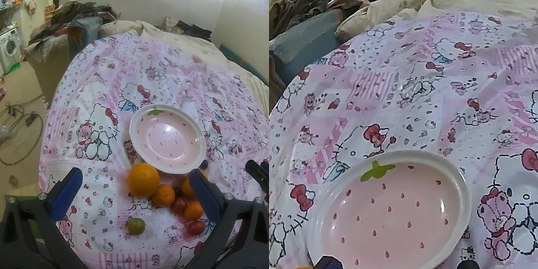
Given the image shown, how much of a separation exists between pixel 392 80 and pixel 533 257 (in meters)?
0.47

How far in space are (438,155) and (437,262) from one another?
147 mm

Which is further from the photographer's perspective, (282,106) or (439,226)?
(282,106)

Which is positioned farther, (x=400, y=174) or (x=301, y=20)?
(x=301, y=20)

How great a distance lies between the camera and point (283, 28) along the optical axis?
0.89 m

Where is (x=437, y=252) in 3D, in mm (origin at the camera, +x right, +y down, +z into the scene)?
(31, 114, 244)

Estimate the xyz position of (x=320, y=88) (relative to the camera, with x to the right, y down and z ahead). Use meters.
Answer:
(-0.189, -0.107, 0.589)

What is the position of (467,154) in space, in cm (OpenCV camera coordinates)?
(8.5, 2.6, 35.2)

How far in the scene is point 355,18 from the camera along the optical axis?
895 mm

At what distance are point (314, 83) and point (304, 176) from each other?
0.850ft

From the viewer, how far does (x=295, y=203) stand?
0.35m

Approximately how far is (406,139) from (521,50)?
0.32 m

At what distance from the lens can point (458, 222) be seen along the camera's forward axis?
0.847 feet

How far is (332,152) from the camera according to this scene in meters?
0.45

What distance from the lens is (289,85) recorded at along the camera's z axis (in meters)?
0.57

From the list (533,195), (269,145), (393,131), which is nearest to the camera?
(533,195)

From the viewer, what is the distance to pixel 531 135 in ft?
1.07

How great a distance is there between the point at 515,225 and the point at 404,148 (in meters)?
0.21

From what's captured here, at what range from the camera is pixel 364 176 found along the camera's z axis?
0.37 metres

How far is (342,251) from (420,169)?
0.469 feet

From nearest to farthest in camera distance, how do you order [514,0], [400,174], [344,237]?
[344,237]
[400,174]
[514,0]

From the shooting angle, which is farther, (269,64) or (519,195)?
(269,64)

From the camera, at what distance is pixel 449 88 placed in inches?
19.36
